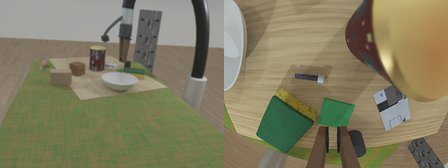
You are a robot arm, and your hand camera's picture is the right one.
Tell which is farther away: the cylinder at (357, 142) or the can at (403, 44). The cylinder
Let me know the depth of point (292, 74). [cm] Approximately 15 cm
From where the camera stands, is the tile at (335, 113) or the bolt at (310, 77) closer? The bolt
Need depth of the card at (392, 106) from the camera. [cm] Approximately 17 cm
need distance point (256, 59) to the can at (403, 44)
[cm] Approximately 18 cm
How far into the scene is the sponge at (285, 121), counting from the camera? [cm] Approximately 14 cm
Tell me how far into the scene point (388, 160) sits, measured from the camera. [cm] Approximately 129 cm
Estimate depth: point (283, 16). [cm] Approximately 12 cm
